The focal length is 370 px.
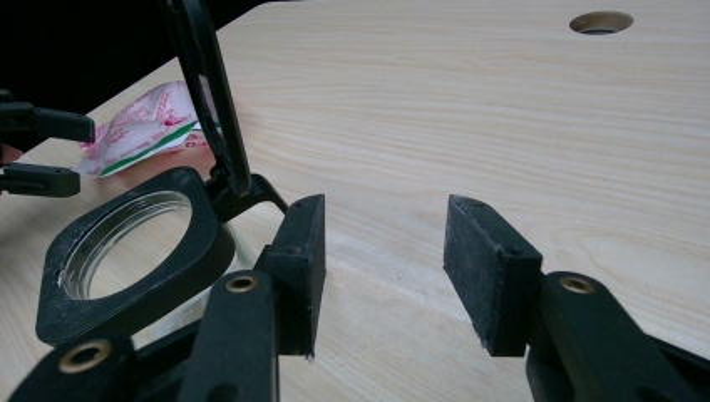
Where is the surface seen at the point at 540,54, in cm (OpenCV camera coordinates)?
(16.5, -13.0, 32.2)

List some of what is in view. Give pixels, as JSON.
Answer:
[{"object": "jar", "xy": [126, 252]}]

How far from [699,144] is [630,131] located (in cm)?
3.4

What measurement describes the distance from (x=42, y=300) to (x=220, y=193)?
76 mm

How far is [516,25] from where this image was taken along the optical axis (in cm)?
37.0

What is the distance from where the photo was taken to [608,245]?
7.29 inches

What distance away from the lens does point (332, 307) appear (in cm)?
20.0

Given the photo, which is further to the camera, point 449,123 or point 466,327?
point 449,123

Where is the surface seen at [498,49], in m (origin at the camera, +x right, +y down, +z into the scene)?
(0.137, -0.144, 0.346)

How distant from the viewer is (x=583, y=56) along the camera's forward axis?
305 millimetres

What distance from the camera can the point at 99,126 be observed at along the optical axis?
0.434 metres

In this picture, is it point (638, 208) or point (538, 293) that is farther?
point (638, 208)

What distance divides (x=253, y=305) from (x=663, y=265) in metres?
0.198

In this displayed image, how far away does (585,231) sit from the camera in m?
0.194

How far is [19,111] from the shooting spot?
0.944 ft

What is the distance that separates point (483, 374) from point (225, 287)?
135mm

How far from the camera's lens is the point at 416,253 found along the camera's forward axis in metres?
0.210

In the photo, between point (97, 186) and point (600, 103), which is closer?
point (600, 103)
